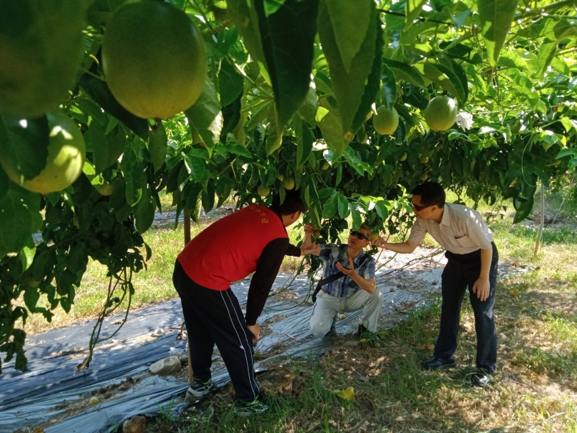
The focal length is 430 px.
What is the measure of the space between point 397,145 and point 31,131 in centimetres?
238

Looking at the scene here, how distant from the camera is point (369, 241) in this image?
3752 mm

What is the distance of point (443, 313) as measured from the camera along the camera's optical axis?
359cm

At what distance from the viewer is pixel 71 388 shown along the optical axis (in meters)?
3.44

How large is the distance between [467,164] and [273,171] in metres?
1.42

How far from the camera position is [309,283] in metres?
5.91

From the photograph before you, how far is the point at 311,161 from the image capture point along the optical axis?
4.96 feet

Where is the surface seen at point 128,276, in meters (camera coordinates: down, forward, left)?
(0.80, 5.77, 2.15)

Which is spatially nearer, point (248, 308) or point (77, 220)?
point (77, 220)

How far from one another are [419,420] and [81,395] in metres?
2.51

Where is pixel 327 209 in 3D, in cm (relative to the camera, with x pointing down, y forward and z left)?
(-3, 195, -18)

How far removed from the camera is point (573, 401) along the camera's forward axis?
299 cm

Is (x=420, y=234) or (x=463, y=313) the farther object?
(x=463, y=313)

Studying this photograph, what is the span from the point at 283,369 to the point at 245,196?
134cm

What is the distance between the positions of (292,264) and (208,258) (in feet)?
14.0

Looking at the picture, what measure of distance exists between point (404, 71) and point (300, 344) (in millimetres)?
3434

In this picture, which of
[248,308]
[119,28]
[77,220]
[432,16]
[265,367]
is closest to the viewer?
[119,28]

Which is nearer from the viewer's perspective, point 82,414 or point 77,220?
point 77,220

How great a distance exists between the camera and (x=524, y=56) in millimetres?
1401

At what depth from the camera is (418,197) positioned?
3.11 meters

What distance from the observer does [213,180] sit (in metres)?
2.17

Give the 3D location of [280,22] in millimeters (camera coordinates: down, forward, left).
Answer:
(-161, 357, 7)

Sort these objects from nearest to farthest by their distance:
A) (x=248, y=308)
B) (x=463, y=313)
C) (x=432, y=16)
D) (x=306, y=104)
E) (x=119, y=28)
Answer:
(x=119, y=28)
(x=306, y=104)
(x=432, y=16)
(x=248, y=308)
(x=463, y=313)
